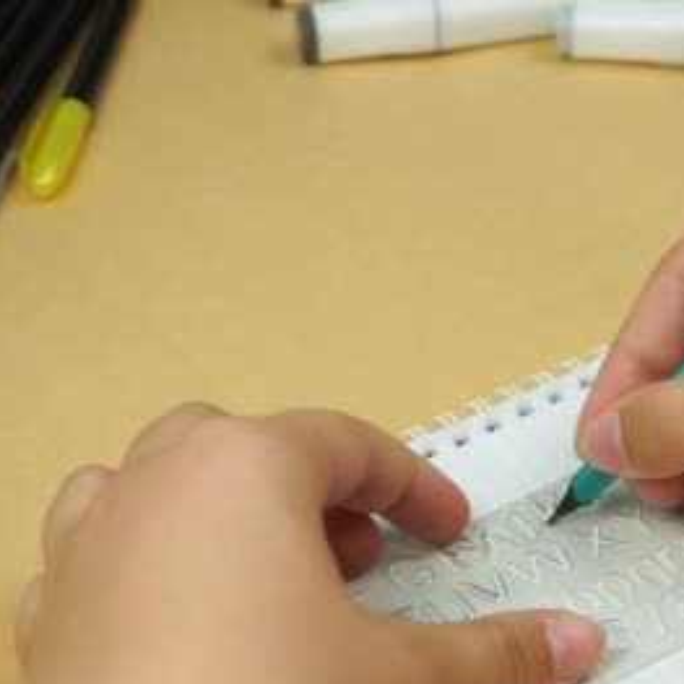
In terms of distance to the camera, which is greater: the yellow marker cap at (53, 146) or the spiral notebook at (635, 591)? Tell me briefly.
The yellow marker cap.

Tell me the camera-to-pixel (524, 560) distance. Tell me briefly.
Pixel (524, 560) sits about 543 millimetres away.

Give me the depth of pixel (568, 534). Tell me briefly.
551 millimetres, roughly.

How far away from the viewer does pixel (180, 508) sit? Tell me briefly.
I'd say 490 millimetres.

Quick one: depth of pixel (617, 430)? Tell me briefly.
Looks like 533 millimetres.

